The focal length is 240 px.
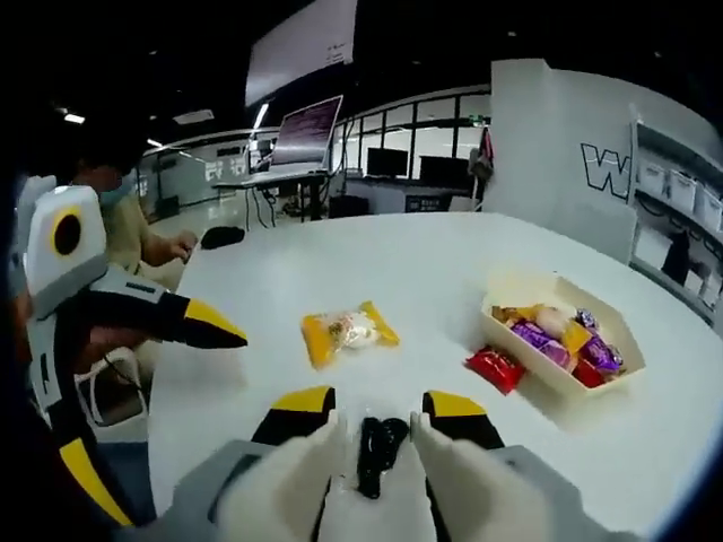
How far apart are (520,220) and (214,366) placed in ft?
3.747

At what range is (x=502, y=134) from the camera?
6.446 feet

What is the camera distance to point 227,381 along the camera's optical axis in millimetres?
142

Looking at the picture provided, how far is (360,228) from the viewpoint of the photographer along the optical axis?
0.531 m

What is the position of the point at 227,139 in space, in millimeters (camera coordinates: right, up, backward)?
(-3571, 3460, -4169)

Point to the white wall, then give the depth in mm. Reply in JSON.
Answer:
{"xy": [542, 147], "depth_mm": 1695}

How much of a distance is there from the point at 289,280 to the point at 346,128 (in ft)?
19.972

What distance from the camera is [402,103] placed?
11.567 feet

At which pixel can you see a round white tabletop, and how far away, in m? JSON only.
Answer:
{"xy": [339, 271], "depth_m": 0.321}

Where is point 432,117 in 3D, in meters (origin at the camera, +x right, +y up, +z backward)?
(0.972, 2.830, -3.312)

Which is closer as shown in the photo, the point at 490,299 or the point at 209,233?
the point at 490,299

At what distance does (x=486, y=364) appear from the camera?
164 millimetres

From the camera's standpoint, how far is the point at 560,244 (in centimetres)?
62.1

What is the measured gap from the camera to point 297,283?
0.284 m

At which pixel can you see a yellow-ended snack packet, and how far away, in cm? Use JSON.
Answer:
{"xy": [348, 331], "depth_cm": 18.4}

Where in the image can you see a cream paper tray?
[616,373]

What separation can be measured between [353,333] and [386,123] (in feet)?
17.001

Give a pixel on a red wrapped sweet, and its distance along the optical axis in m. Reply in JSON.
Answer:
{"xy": [495, 368], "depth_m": 0.158}

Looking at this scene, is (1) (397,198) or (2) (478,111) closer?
(1) (397,198)

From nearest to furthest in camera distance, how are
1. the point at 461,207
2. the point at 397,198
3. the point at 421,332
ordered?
the point at 421,332, the point at 397,198, the point at 461,207

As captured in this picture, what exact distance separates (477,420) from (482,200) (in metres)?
2.811

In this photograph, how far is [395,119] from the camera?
12.879 ft
